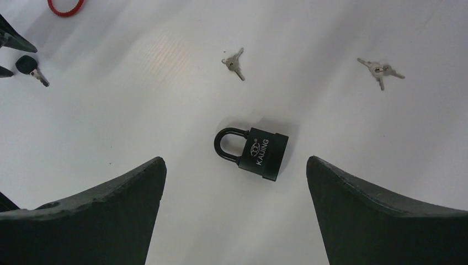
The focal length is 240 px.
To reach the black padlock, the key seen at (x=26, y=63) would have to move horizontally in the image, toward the right.
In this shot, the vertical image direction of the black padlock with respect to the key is down.
